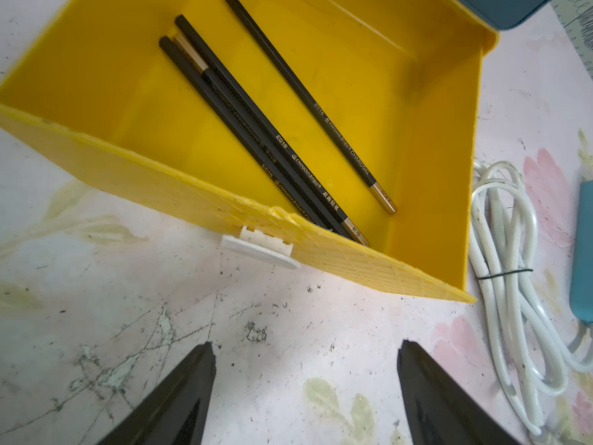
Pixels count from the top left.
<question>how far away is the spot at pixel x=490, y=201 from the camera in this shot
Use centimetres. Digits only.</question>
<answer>20.3</answer>
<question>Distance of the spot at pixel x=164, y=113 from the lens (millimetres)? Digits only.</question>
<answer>148</answer>
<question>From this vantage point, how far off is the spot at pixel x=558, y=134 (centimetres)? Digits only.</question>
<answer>28.7</answer>
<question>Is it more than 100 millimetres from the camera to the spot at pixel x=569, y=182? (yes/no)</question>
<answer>Yes.</answer>
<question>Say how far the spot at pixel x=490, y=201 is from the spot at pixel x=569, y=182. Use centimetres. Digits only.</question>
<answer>17.1</answer>
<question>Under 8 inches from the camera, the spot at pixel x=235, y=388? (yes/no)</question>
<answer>Yes.</answer>
